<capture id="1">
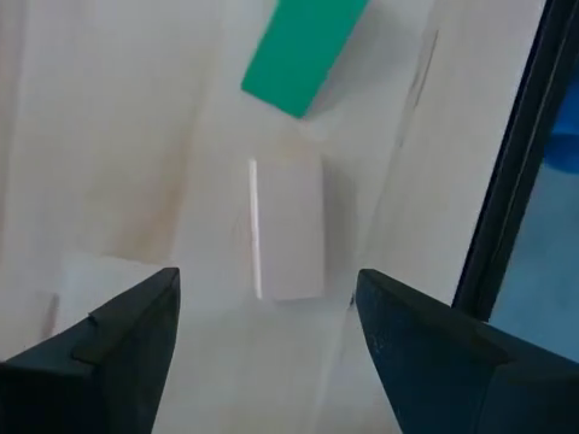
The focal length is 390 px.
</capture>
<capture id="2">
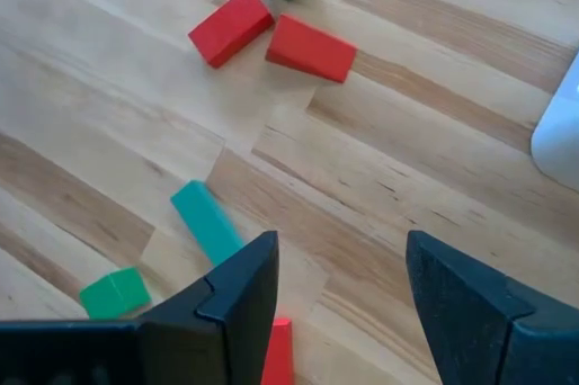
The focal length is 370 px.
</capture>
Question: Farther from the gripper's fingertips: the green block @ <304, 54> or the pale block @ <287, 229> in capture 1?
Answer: The green block.

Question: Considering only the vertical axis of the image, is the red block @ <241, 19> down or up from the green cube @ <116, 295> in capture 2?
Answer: Up.

